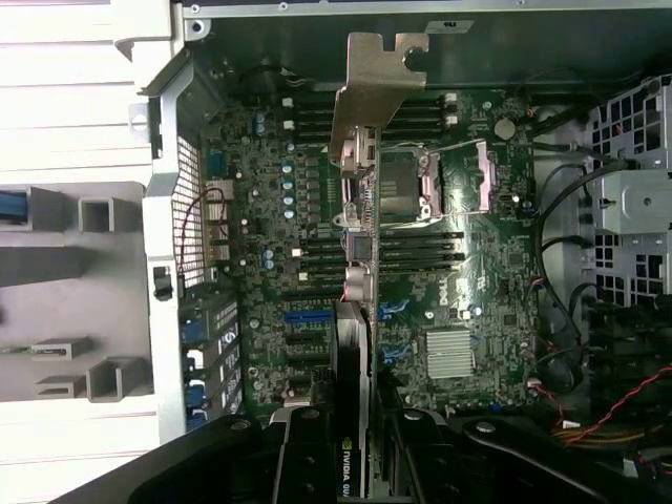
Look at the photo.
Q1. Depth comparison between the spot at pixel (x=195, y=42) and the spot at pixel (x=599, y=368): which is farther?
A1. The spot at pixel (x=599, y=368), by depth.

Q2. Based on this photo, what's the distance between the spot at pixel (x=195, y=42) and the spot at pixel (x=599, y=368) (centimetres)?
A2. 38.8 cm

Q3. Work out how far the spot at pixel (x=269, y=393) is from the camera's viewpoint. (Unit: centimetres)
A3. The camera is 39.0 cm from the spot at pixel (x=269, y=393).

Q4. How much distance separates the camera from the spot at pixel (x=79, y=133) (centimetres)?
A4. Depth: 39.6 cm.

